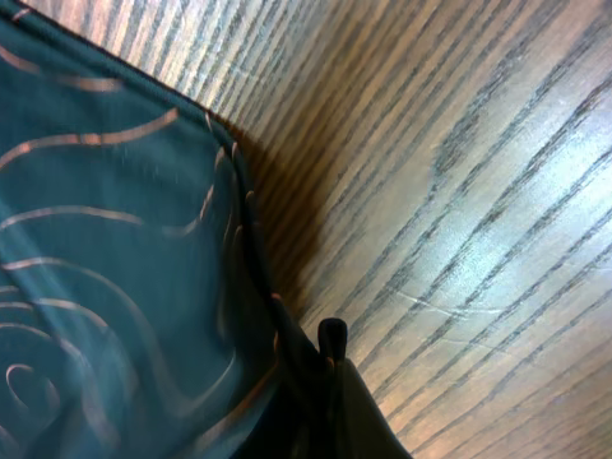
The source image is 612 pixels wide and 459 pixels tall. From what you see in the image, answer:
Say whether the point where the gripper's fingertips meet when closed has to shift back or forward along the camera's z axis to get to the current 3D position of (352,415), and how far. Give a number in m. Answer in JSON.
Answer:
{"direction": "back", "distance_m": 0.030}

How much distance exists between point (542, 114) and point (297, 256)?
69 millimetres

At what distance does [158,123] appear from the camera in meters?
0.101

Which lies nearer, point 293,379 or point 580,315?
point 293,379

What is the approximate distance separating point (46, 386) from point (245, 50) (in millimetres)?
149

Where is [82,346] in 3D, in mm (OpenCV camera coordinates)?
(-78, 41, 146)

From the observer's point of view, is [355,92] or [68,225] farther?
[68,225]

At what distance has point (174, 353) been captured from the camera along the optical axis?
5.51 inches

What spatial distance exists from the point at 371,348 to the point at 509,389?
0.155 feet

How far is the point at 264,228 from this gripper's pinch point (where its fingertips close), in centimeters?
4.2

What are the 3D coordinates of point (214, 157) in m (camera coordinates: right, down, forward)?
(-0.022, -0.018, 0.103)

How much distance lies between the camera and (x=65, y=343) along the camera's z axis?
0.146m

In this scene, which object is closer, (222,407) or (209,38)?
(209,38)

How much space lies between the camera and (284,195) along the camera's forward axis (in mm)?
107

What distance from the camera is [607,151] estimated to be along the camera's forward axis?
3.56 inches

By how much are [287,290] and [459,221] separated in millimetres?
52

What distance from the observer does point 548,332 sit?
0.384 feet

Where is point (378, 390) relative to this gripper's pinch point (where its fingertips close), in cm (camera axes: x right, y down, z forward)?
(2.1, 2.0, 4.4)

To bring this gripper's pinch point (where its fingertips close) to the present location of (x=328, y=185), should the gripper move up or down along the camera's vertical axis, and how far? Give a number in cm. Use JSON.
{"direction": "up", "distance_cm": 4.6}

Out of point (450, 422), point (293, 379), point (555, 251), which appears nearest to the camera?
point (293, 379)

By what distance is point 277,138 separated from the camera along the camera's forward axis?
0.100 metres

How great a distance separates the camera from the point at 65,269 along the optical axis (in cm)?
12.9

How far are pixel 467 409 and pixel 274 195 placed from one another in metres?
0.099

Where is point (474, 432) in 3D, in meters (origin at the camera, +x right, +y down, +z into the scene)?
(0.060, 0.072, 0.143)

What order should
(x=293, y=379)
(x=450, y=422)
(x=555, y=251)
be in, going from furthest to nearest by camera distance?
(x=450, y=422), (x=555, y=251), (x=293, y=379)

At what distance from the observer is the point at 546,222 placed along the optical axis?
0.101m

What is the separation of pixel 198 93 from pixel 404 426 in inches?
5.05
